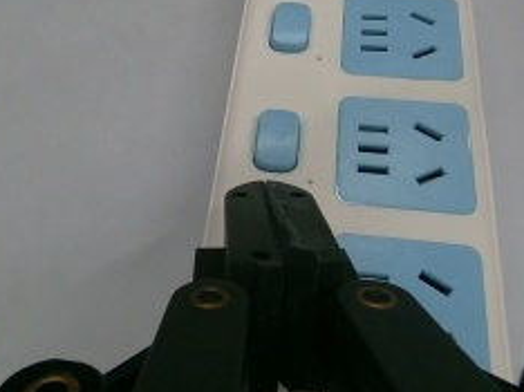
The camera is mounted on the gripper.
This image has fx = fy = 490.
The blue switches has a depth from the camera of 0.128 m.
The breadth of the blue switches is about 0.011 m.
